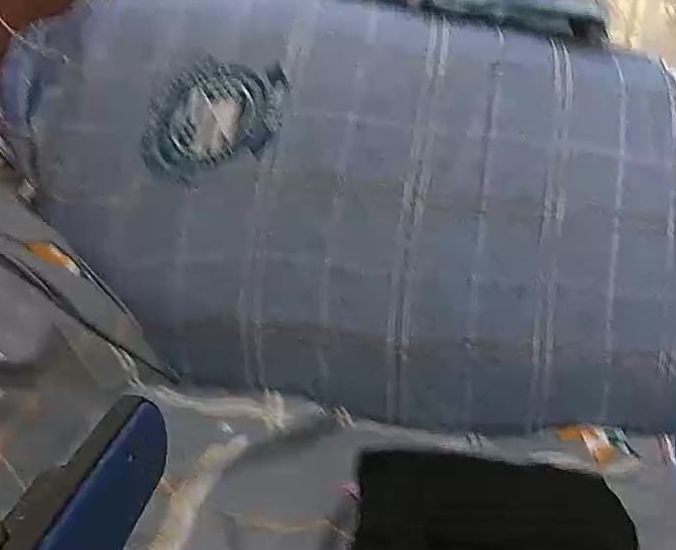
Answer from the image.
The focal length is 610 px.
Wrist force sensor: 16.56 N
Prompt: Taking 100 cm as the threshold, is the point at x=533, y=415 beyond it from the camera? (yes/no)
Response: no

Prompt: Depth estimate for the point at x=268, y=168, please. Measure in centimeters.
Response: 64.2 cm

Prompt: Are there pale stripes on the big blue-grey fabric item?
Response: Yes, pale stripes run across the fabric.

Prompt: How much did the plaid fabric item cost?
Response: Can't tell from the photo.

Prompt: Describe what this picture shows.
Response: A blurry close view shows a large blue-grey plaid fabric item with a coiled teal object on it, lying on a patterned grey cloth, with a black shape and a dark blue-edged shape at the bottom.

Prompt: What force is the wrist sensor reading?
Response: The wrist force sensor reads 16.56 N.

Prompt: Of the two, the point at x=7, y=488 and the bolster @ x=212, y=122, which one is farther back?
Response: the bolster @ x=212, y=122

